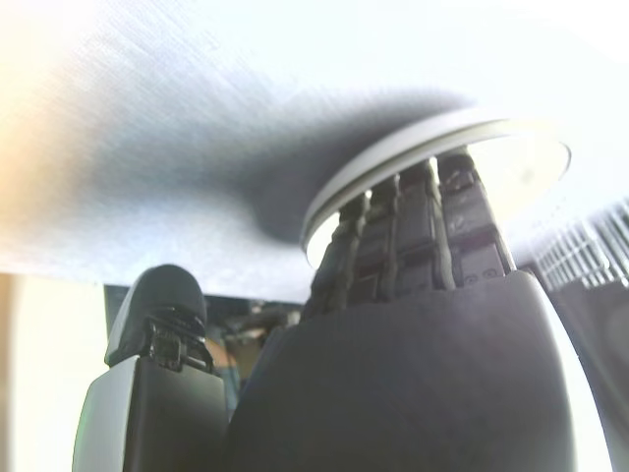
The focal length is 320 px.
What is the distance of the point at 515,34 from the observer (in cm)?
14.8

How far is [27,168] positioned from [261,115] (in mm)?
97

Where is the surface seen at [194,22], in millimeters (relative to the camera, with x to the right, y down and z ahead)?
(-45, -72, 100)

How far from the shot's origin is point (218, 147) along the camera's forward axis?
0.499 feet

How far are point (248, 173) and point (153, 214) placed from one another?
6.0 centimetres

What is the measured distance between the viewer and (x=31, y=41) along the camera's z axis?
3.51 inches

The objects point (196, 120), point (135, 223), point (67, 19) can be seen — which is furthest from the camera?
point (135, 223)

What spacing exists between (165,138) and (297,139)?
0.060 meters

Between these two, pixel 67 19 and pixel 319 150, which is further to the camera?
pixel 319 150

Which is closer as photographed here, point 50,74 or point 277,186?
point 50,74

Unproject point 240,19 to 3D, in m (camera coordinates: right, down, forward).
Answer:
(-0.031, -0.075, 0.104)

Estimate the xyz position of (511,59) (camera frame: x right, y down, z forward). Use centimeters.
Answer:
(8.9, -9.7, 16.2)

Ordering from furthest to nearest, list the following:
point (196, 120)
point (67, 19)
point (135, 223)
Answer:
point (135, 223), point (196, 120), point (67, 19)

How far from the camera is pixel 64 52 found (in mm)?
95

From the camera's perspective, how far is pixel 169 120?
0.426 feet

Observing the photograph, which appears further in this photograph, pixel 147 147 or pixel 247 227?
pixel 247 227

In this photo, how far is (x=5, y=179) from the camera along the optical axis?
0.129 metres

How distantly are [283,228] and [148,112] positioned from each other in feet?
0.443

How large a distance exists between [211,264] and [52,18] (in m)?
0.199

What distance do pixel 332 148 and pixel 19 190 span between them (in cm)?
14.6

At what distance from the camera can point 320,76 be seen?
0.135 m

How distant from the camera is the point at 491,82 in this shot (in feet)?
0.567

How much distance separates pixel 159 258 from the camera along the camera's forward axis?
231 mm
